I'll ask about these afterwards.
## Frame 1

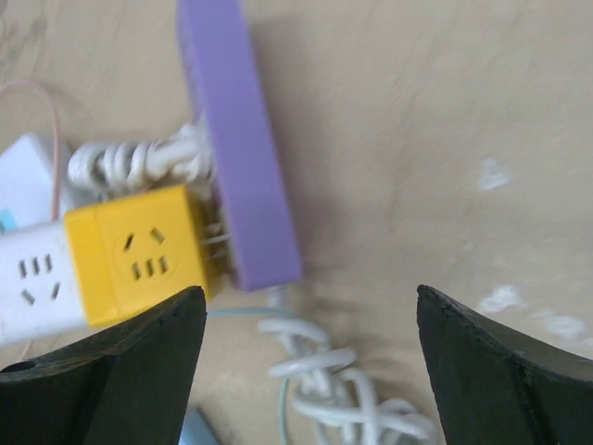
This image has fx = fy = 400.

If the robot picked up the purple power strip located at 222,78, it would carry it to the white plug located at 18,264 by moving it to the left in the frame.
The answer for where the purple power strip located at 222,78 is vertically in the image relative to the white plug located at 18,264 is up.
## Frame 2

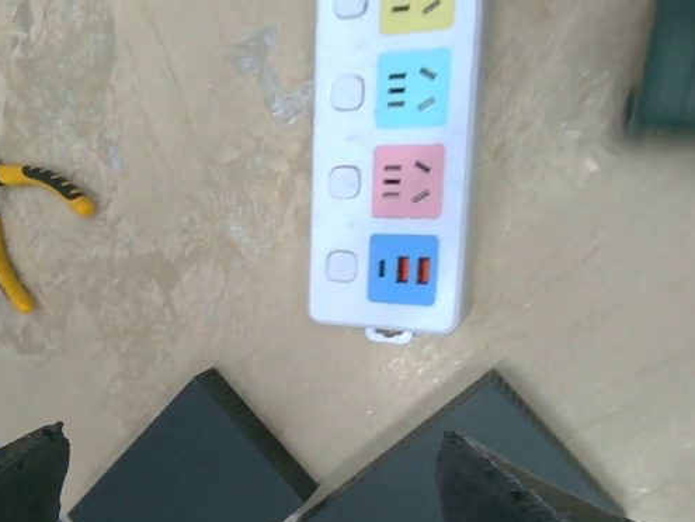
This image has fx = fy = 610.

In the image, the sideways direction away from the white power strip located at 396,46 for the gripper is left.
